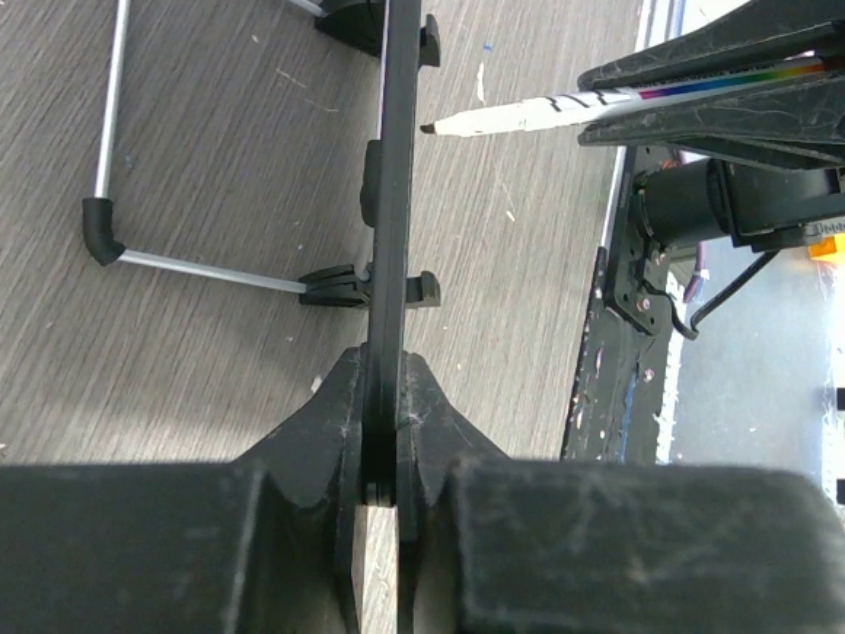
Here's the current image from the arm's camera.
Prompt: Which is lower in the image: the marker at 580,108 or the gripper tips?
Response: the gripper tips

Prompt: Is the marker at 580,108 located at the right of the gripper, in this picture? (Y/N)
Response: Y

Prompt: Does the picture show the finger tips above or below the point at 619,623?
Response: above

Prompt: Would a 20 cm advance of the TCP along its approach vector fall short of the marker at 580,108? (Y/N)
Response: N

